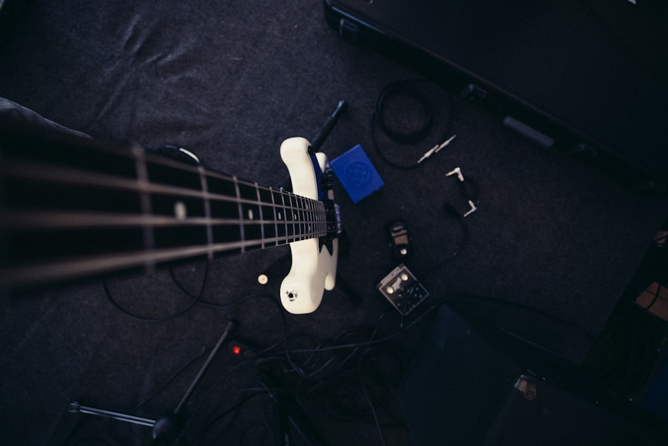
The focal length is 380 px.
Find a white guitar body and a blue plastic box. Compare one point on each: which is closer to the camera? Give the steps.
White guitar body: pixel (306, 251), depth ≈ 72.4 cm
Blue plastic box: pixel (357, 173), depth ≈ 96.0 cm
Compare the depths: 72.4 < 96.0
Answer: white guitar body
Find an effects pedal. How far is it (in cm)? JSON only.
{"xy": [403, 289], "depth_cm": 97.6}
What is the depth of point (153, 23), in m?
1.038
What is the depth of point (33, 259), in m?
0.298
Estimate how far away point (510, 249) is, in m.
1.013
